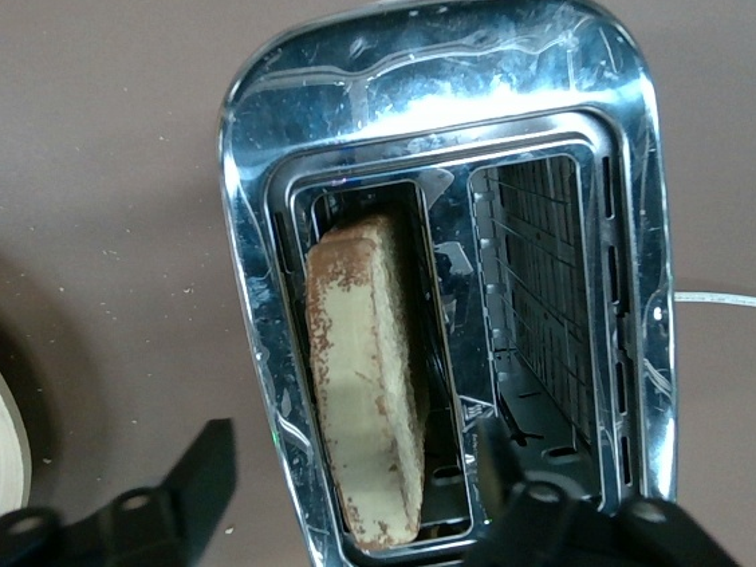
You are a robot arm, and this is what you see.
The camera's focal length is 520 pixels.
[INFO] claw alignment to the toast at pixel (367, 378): Right: 0.5 cm; up: 2.7 cm
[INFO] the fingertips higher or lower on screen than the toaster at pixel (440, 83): Lower
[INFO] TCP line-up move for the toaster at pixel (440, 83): Right: 2.7 cm; up: 11.0 cm
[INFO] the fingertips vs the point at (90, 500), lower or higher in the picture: Higher
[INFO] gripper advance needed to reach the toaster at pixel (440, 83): 1.1 cm
